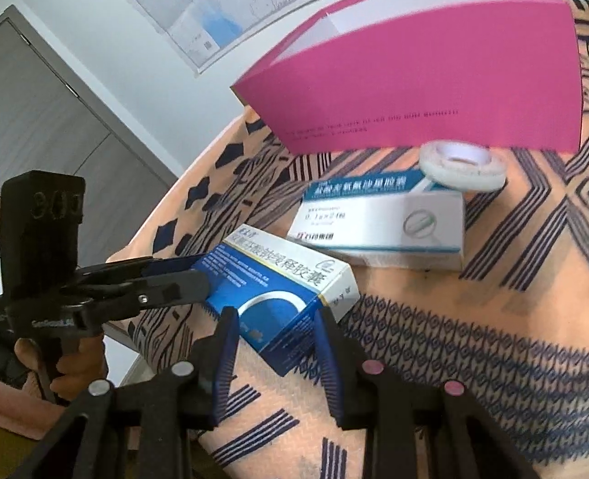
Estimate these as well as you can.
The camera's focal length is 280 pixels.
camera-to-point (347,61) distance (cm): 16.4
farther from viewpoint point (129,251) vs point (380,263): point (129,251)
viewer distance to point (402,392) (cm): 6.5
